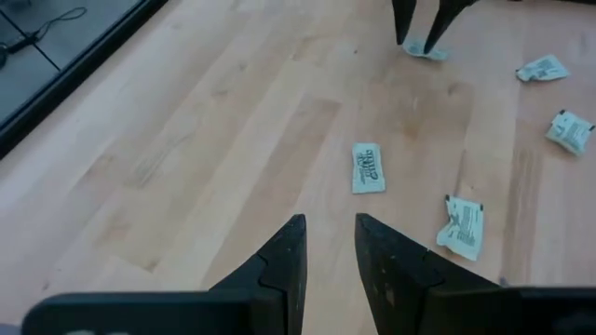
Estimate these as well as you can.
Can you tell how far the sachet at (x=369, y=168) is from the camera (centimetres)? Roughly 30.6 centimetres from the viewpoint.
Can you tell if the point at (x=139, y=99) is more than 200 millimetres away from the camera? yes
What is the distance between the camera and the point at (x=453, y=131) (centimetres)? Its depth is about 32.6 centimetres.
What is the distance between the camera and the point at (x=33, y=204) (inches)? 12.6 inches.
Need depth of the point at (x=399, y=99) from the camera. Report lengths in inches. The camera is 14.0 inches from the point at (x=399, y=99).
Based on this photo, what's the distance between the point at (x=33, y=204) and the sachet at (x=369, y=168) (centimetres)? It's about 35.7 centimetres.
